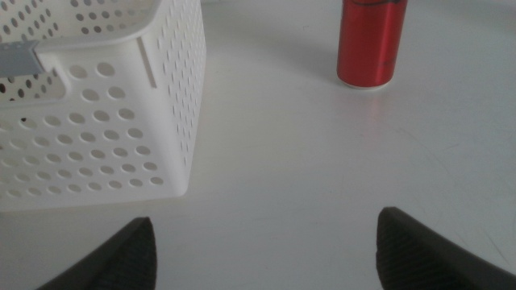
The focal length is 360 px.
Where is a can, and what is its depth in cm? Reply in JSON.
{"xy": [371, 42], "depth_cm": 33.1}
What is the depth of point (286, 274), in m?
0.231
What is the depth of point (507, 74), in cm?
37.0
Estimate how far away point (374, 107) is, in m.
0.352
